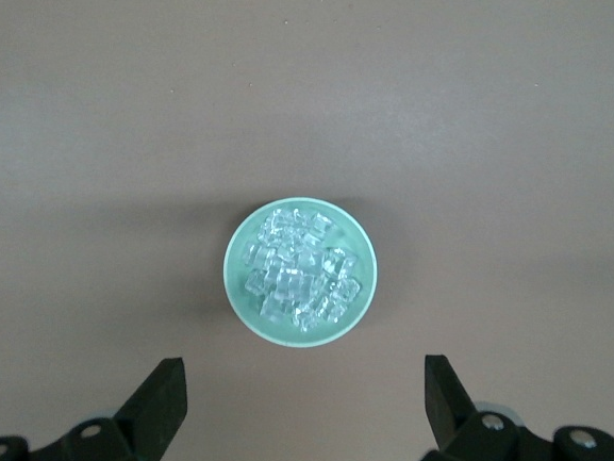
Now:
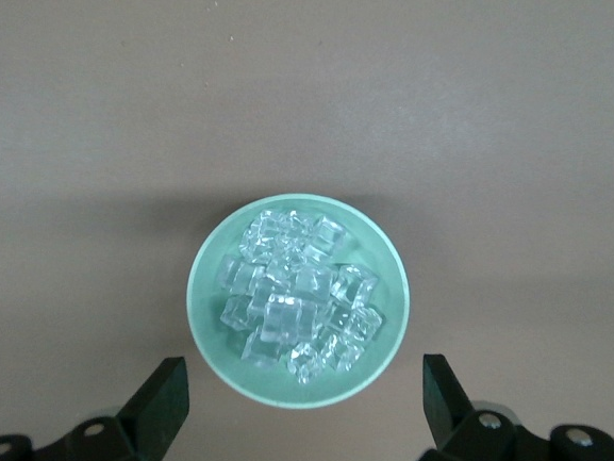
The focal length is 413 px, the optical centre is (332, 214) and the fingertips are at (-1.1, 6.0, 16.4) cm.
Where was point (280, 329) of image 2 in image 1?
[288, 292]
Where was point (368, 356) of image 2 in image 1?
[350, 311]
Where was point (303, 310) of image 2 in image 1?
[304, 279]
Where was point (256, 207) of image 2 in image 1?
[270, 207]
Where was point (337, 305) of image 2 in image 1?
[328, 276]
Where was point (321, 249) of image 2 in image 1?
[316, 236]
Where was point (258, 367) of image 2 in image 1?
[271, 321]
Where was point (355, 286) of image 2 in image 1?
[340, 263]
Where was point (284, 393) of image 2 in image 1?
[291, 337]
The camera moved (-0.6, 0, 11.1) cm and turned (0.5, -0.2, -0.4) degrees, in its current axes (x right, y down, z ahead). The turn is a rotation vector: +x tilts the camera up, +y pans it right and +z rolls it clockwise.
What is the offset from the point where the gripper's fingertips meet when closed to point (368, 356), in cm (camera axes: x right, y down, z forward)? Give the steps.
In image 1: (350, 311)
Lens distortion: small
With the camera's turn undone = (350, 311) rotated by (-0.5, 0.2, 0.4) degrees = (351, 315)
Parallax in y = 315 − 356 = -41 px
Pixels from centre = 315 − 214 = 101 px
Depth = (focal length × move down − pixels from centre × move ahead) / parallax = (413 × 0 − 101 × 11.1) / (-41) = (0 − 1121.1) / (-41) = -1121.1 / (-41) = 27.3 cm
Right of the camera = (x − centre x) × depth / focal length = (368 − 332) × 27.3 / 413 = 2.4 cm
Down from the camera = (y − centre y) × depth / focal length = (356 − 214) × 27.3 / 413 = 9.4 cm
From the fingertips = (right, down, depth) − fingertips = (2.4, 9.4, 27.3) − (-1.1, 6.0, 16.4) = (3.5, 3.4, 10.9) cm
Between the fingers? no
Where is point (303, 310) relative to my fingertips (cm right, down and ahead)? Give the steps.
In image 1: (304, 279)
Lens distortion: small
With the camera's turn undone = (304, 279) rotated by (-0.5, 0.2, 0.4) degrees = (305, 282)
Parallax in y = 282 − 310 = -28 px
Pixels from centre = 282 − 214 = 68 px
Depth = (focal length × move down − pixels from centre × move ahead) / parallax = (413 × 0 − 68 × 11.1) / (-28) = (0 − 754.8) / (-28) = -754.8 / (-28) = 27.0 cm
Right of the camera = (x − centre x) × depth / focal length = (303 − 332) × 27.0 / 413 = -1.9 cm
Down from the camera = (y − centre y) × depth / focal length = (310 − 214) × 27.0 / 413 = 6.3 cm
From the fingertips = (right, down, depth) − fingertips = (-1.9, 6.3, 27.0) − (-1.1, 6.0, 16.4) = (-0.8, 0.3, 10.6) cm
Between the fingers? no
